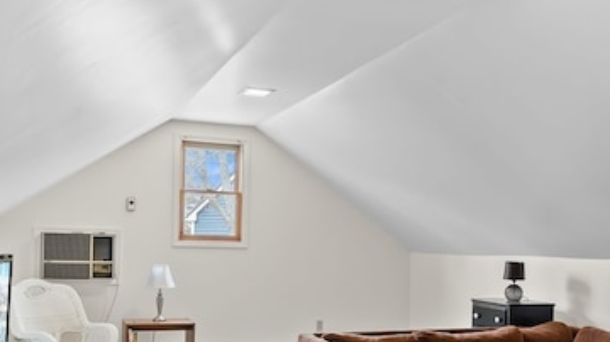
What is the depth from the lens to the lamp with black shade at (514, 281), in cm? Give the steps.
Edge pixels: (513, 260), (513, 302)
True span parallel to the image plane ≈ 35.2 cm
Apparent span = 302 − 260 = 42 px
Focal length ≈ 690 px
Distance = focal length × true span / apparent span = 690 × 35.2 / 42 = 578.3 cm
